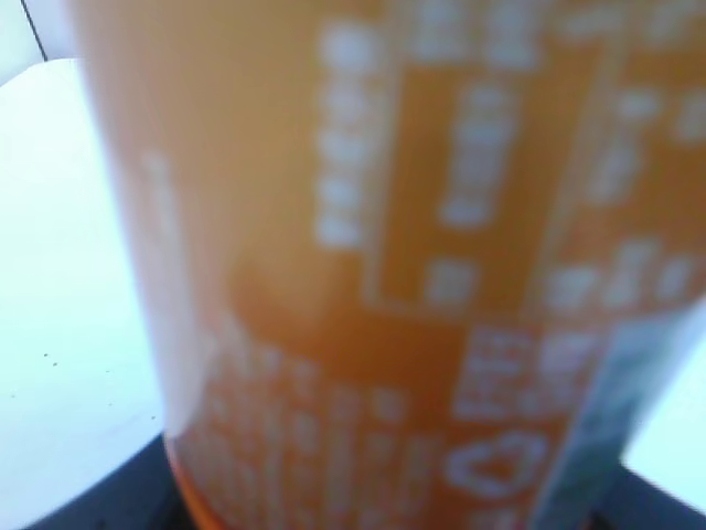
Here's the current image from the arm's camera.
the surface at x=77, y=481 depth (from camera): 179 millimetres
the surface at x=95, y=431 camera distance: 195 millimetres
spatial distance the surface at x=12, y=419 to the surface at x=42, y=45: 596 millimetres
